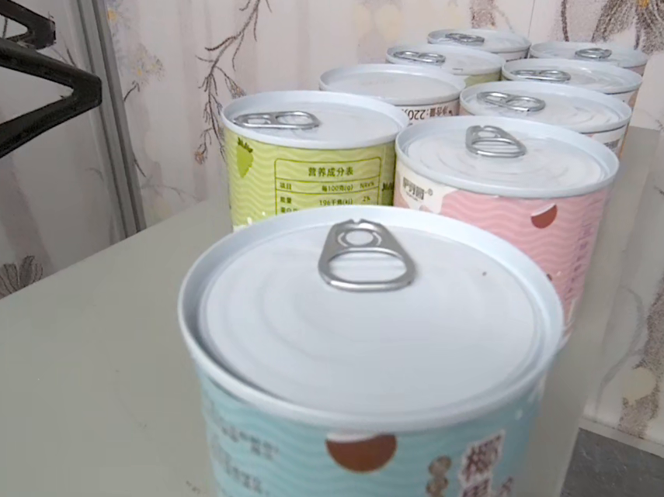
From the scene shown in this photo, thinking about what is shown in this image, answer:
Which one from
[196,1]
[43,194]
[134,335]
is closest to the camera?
[134,335]

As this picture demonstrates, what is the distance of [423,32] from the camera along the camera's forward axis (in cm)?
60.8

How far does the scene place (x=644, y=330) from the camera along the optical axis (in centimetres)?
59.9

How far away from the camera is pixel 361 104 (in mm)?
241

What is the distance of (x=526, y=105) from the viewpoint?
0.813 feet

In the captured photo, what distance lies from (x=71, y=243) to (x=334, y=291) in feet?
2.80

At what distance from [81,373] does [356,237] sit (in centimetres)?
10.8

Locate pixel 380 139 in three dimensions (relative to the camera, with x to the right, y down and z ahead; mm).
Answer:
(18, -36, 193)

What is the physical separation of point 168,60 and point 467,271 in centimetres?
76.3

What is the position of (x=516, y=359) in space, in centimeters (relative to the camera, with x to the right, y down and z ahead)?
(3.2, 1.8, 9.0)

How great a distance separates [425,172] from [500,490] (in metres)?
0.10

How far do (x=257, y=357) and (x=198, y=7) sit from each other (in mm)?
731

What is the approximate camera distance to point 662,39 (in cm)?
50.3

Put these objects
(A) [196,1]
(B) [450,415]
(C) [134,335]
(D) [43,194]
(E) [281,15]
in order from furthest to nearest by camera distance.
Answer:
(D) [43,194]
(A) [196,1]
(E) [281,15]
(C) [134,335]
(B) [450,415]

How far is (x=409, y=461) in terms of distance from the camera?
0.08m

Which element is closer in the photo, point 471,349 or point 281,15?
point 471,349

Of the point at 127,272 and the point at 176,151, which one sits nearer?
the point at 127,272

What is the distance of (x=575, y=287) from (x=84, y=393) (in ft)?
0.54

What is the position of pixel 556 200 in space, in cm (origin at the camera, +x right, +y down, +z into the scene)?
(6.7, -1.3, 15.5)

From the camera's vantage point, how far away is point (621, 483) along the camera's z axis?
0.55 m

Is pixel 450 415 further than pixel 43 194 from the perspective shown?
No

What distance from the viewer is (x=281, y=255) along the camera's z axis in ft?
0.40

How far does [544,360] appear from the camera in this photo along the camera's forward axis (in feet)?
0.29
